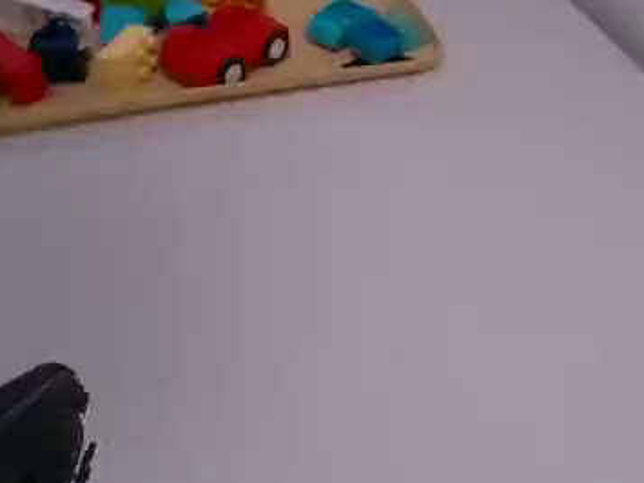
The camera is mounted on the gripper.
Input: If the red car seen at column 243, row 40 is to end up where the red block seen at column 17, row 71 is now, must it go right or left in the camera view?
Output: left
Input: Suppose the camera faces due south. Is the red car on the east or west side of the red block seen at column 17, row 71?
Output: west
